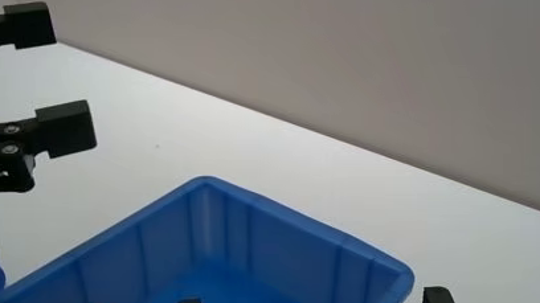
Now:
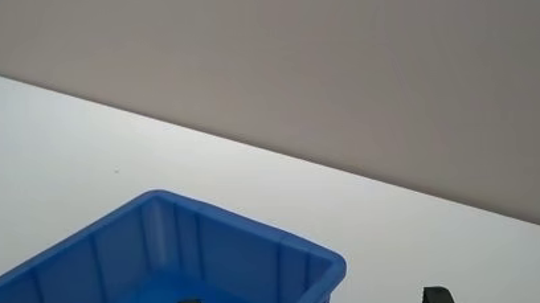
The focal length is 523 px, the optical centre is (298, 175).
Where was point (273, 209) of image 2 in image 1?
[323, 199]
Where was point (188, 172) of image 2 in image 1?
[233, 153]
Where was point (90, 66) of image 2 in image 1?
[134, 33]
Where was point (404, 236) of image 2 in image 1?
[464, 238]
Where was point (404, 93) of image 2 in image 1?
[473, 82]
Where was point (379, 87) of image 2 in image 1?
[445, 74]
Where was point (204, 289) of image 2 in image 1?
[252, 285]
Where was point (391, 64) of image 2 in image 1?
[461, 49]
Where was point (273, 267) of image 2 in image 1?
[330, 271]
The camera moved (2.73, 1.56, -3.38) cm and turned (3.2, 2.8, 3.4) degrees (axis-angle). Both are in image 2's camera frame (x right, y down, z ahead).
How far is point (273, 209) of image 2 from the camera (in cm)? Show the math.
Same point in image 1: (323, 199)
Lens distortion: small
With the camera's turn undone = (323, 199) rotated by (-3.2, -2.8, -3.4) degrees = (300, 228)
Parallax in x = 300 - 273 = 27 px
Pixels from centre = 300 - 298 = 2 px
Depth = (focal length × move right - pixels from centre × move ahead) / parallax = (523 × 2.73 - 2 × (-3.38)) / 27 = (1427.79 - (-6.76)) / 27 = 1434.55 / 27 = 53.1 cm
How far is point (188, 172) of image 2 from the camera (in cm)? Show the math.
Same point in image 1: (233, 153)
Lens distortion: small
With the camera's turn undone = (233, 153) rotated by (-3.2, -2.8, -3.4) degrees = (207, 187)
Parallax in x = 207 - 188 = 19 px
Pixels from centre = 207 - 298 = -91 px
Depth = (focal length × move right - pixels from centre × move ahead) / parallax = (523 × 2.73 - (-91) × (-3.38)) / 19 = (1427.79 - 307.58) / 19 = 1120.21 / 19 = 59.0 cm
